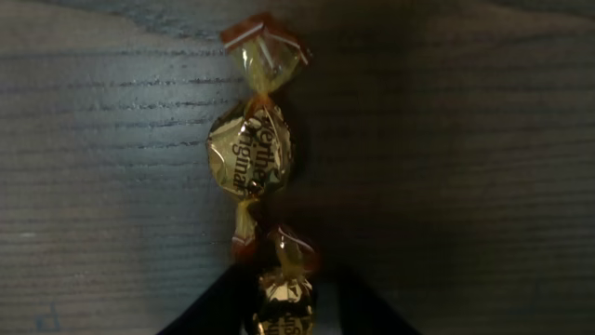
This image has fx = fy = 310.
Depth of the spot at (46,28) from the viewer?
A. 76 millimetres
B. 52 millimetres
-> A
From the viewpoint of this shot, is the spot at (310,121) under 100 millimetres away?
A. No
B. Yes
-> B
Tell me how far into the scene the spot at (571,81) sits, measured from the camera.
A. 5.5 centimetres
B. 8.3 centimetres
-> B
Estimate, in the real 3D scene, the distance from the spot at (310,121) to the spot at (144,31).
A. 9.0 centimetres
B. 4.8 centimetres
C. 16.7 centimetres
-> B
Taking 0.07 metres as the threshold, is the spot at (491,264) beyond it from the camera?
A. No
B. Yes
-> B
